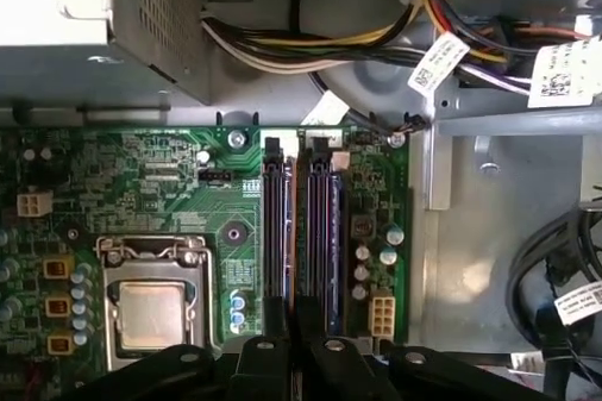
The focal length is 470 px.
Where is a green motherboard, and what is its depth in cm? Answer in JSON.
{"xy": [13, 224], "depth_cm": 21.5}
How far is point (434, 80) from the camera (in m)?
0.188
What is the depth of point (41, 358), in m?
0.225
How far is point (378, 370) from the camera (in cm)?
10.5
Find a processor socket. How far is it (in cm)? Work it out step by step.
Pixel: (156, 276)
Edge pixels: (105, 304), (204, 294)
Size in the image = sqrt((204 - 105)^2 + (304 - 294)^2) = 100 px
True size ≈ 4.6 cm
Distance from the camera = focal length * true size / size in the image = 470 * 4.6 / 100 = 21.6 cm
